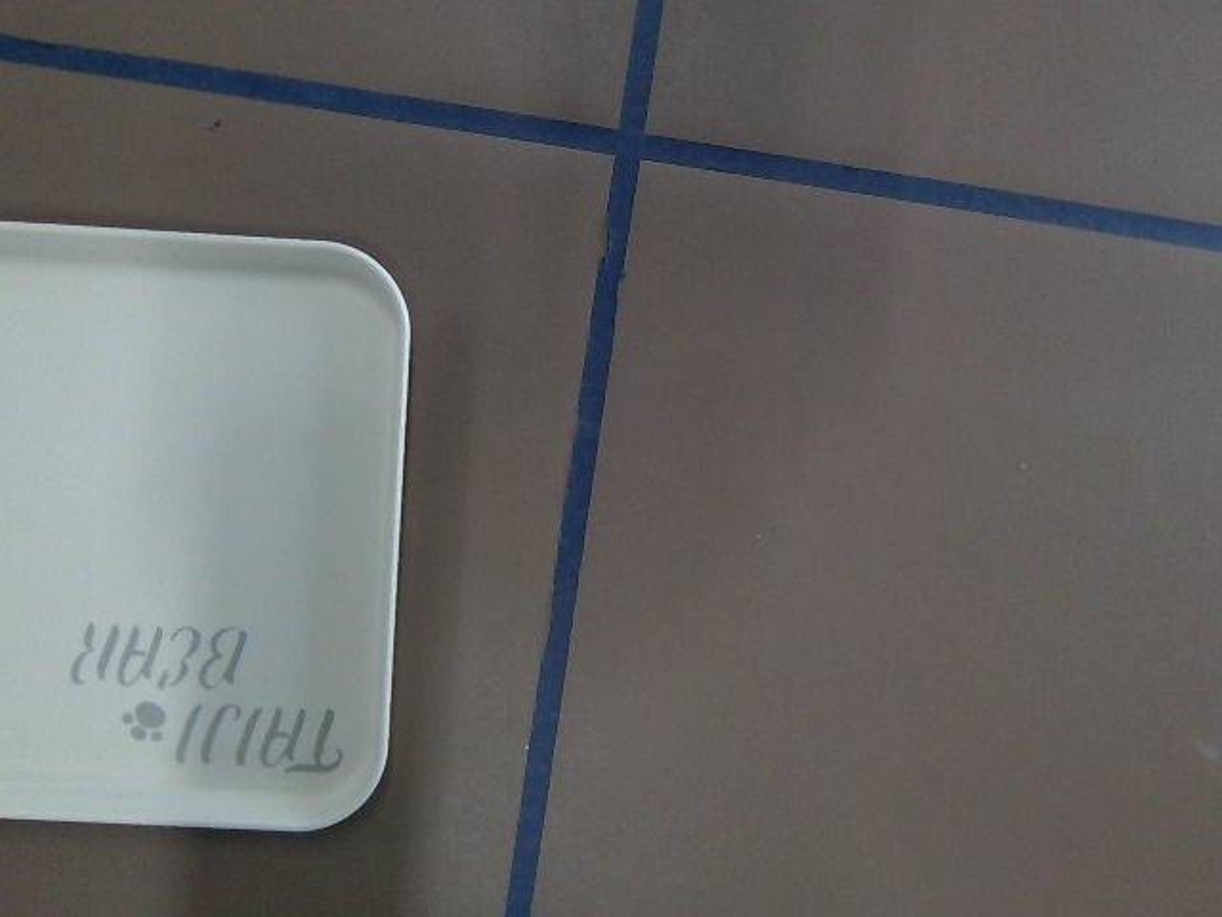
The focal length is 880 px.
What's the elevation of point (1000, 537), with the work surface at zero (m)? 0.000
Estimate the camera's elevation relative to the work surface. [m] 0.353
